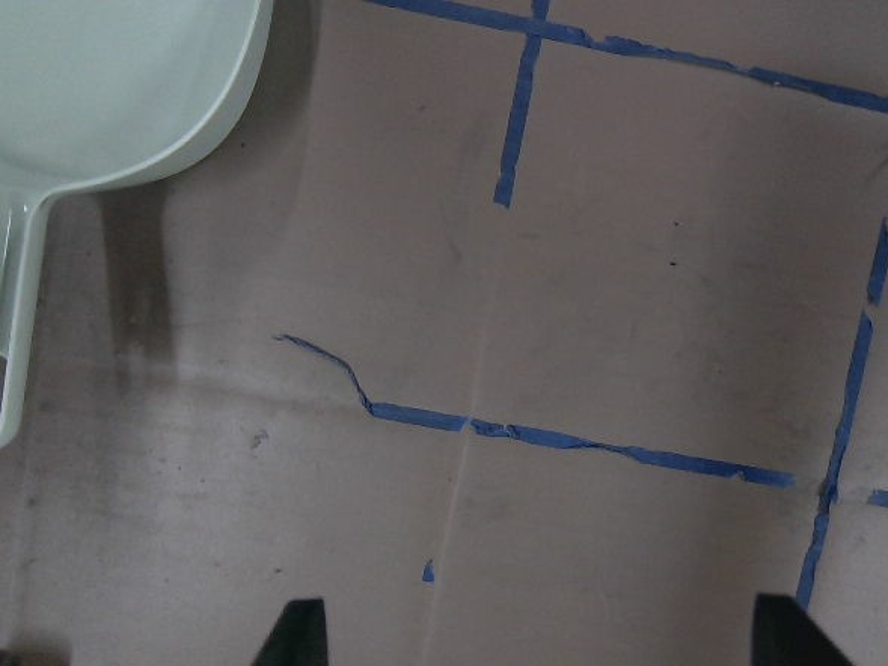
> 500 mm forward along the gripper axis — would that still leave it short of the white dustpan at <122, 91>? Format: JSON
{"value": false}
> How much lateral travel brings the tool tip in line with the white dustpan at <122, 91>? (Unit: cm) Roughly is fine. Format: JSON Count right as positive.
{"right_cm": -22}
